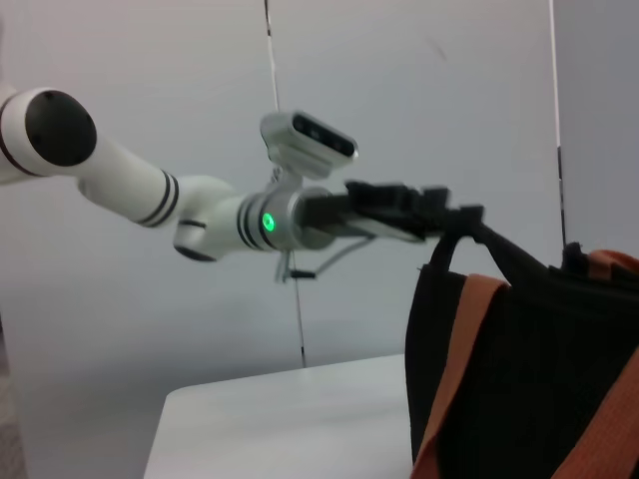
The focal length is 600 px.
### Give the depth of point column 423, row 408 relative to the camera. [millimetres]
Roughly 370mm

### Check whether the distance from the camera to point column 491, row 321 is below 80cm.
Yes

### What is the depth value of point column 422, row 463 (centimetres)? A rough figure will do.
Roughly 35cm

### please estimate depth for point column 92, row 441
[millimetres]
Roughly 858mm

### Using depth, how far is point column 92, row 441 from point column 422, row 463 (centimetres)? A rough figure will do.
Roughly 66cm

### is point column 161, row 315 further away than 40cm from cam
Yes

